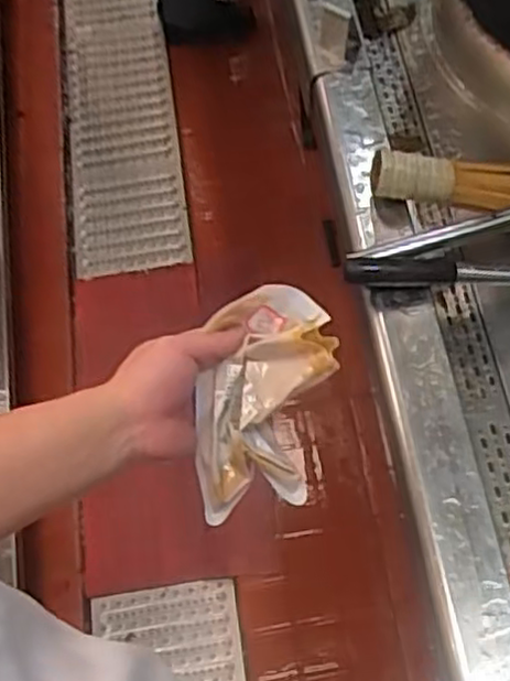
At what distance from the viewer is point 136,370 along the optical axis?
559 mm

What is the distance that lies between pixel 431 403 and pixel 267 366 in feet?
0.765

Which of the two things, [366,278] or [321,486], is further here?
[321,486]

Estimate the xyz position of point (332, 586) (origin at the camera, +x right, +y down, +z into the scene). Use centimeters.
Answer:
(14.9, 48.6, 141.6)

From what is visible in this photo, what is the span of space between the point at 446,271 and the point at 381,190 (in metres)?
0.129

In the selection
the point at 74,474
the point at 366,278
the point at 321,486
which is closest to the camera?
the point at 74,474

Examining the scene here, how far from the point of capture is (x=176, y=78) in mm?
2298

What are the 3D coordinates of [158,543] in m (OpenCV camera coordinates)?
(-0.196, 0.423, 1.546)

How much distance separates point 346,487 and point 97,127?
1284mm

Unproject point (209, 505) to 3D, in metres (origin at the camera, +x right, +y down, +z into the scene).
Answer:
(-0.036, 0.138, 0.619)

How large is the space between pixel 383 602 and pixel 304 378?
949 millimetres

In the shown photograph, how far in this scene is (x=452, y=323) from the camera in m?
0.882

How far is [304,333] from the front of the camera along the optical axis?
0.560 metres

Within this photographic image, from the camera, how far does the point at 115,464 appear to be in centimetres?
54.9

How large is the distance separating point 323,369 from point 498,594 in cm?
26.4

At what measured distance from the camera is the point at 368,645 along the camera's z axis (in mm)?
1332

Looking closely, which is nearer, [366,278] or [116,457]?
[116,457]

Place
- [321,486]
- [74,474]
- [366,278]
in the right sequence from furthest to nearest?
[321,486] > [366,278] > [74,474]

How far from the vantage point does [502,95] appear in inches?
41.47

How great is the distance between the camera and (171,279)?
1982 mm

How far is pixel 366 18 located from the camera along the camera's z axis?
4.180ft

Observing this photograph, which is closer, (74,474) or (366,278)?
(74,474)

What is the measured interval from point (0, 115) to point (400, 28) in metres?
1.400
